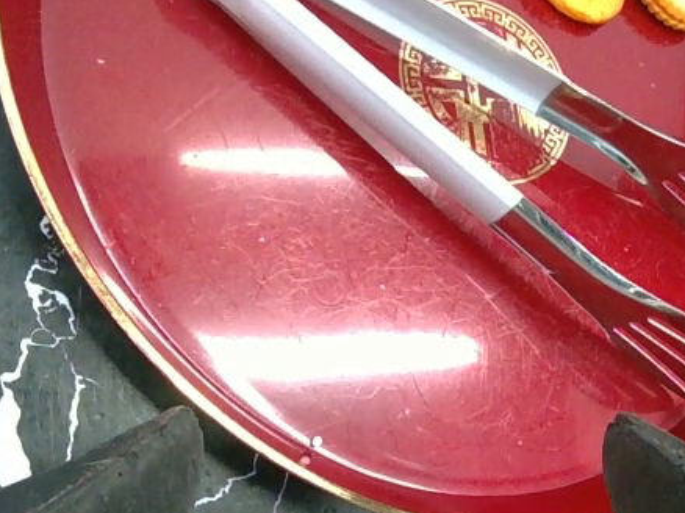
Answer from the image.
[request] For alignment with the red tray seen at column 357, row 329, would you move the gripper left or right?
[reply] That's left.
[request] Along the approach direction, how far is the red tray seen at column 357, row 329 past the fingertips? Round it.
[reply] Roughly 2 inches.
